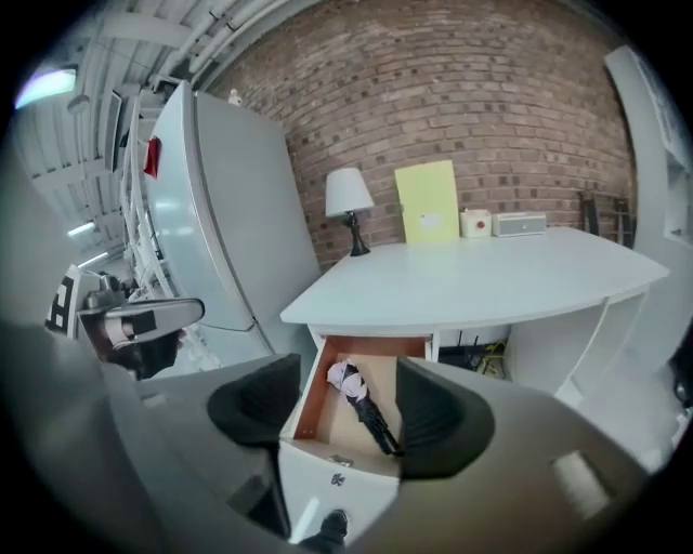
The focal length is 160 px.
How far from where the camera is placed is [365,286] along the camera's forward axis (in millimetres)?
420

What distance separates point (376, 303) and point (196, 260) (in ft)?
1.694

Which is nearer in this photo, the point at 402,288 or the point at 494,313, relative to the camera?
the point at 494,313

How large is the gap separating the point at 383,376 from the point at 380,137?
926 mm

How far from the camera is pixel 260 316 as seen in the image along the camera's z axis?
498 millimetres

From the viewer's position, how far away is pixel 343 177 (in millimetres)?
572

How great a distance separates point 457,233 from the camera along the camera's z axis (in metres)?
0.604

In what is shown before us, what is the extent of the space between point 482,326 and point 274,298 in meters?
0.608

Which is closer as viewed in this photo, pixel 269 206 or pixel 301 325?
pixel 269 206

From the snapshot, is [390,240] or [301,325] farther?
[390,240]

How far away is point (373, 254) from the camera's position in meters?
0.679

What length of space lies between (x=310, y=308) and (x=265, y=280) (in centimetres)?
27.2

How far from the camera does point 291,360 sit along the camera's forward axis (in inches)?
3.48

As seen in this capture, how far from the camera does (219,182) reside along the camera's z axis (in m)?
0.369

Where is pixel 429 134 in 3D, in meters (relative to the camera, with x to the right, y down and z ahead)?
(0.351, -0.617, 0.530)

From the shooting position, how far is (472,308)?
238mm

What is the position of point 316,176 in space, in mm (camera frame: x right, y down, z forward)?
(-162, -520, 762)

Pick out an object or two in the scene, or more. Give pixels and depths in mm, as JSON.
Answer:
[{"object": "umbrella", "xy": [366, 409], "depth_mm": 319}, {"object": "lamp", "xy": [350, 203], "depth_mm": 583}, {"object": "yellow box", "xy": [428, 201], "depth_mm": 593}, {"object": "tall grey cabinet", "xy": [216, 215], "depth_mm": 368}]
